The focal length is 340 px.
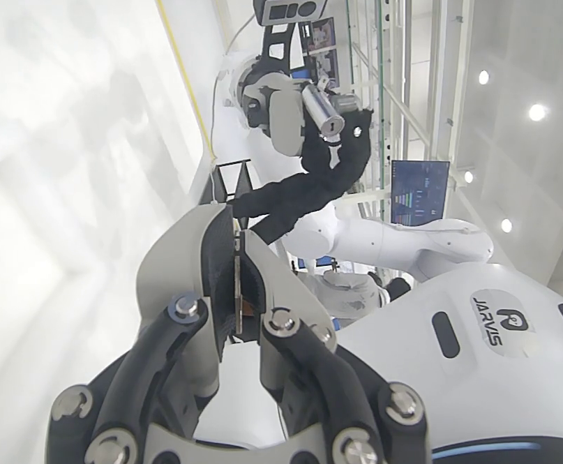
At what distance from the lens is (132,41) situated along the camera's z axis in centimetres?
51.3

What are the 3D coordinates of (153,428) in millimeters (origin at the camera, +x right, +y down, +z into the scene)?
(-26, 40, 64)

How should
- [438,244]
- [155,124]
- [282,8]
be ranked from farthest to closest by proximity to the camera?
1. [438,244]
2. [155,124]
3. [282,8]

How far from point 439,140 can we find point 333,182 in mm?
6322

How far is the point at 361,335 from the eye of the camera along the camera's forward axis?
0.547 m

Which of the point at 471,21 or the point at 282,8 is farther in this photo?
the point at 471,21

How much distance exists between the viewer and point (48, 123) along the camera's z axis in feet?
1.006

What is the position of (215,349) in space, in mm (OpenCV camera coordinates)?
(-19, 34, 94)

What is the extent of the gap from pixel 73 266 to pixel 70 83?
0.716 feet

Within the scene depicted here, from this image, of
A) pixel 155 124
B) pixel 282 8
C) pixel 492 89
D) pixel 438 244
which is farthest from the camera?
pixel 492 89

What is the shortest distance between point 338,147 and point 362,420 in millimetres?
249

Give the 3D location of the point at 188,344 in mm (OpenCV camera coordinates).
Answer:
(-24, 30, 85)

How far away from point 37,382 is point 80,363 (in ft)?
0.370

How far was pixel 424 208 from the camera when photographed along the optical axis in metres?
4.473

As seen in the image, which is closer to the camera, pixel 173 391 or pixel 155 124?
pixel 173 391

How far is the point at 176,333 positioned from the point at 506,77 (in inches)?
232.01

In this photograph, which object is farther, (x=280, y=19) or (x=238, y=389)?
(x=238, y=389)

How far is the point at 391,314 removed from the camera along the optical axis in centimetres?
54.7

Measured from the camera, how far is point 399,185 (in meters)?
4.373

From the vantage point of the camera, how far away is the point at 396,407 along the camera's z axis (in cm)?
7.5

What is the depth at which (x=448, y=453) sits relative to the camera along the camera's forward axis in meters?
0.414

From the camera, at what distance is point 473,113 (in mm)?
5361
